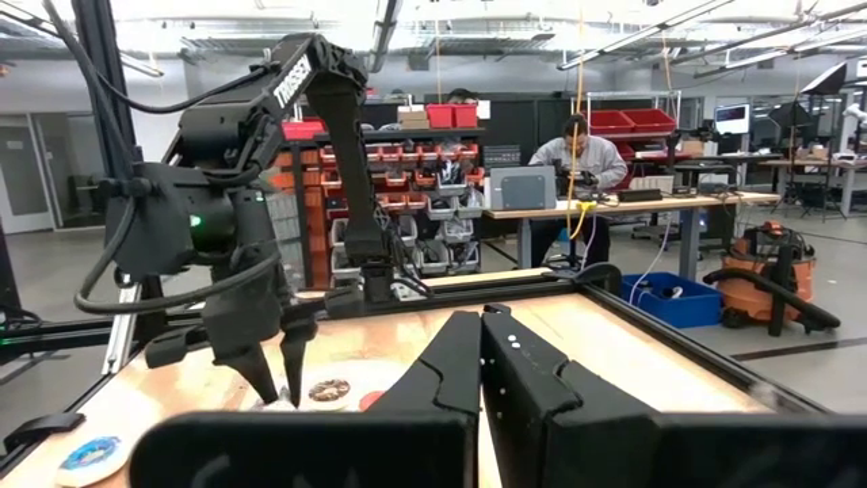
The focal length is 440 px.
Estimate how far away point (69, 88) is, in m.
4.503
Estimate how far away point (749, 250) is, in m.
2.411
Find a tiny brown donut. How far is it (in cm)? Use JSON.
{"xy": [329, 391], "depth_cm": 47.0}
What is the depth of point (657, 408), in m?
0.438
